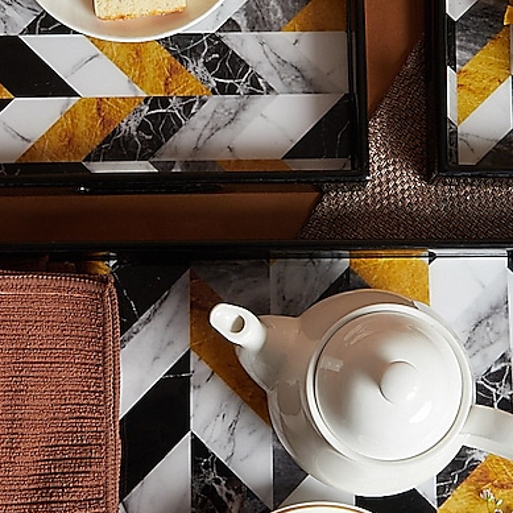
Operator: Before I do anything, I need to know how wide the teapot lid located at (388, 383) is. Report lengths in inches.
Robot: 3.3 inches
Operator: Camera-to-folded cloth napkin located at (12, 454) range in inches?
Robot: 37.4 inches
